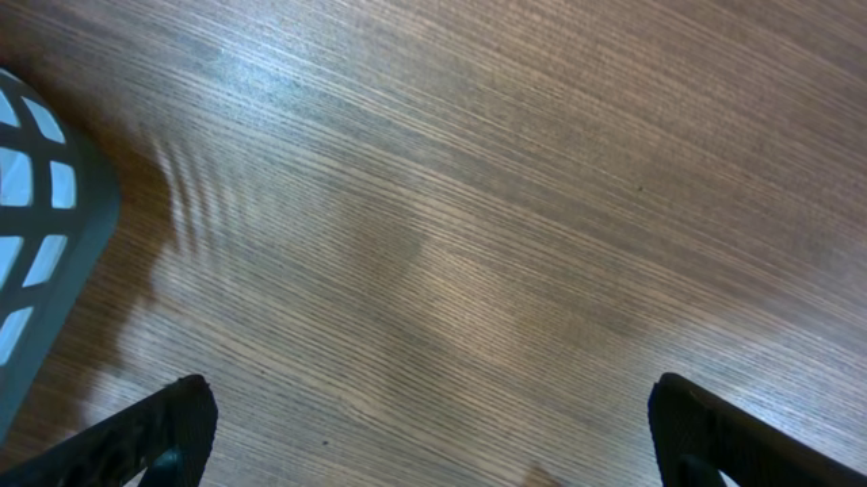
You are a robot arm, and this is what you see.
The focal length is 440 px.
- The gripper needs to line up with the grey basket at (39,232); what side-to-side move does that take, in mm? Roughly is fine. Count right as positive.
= -140
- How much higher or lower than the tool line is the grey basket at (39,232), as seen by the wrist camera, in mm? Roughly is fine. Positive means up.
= 8
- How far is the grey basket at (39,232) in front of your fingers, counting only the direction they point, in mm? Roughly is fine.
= 70
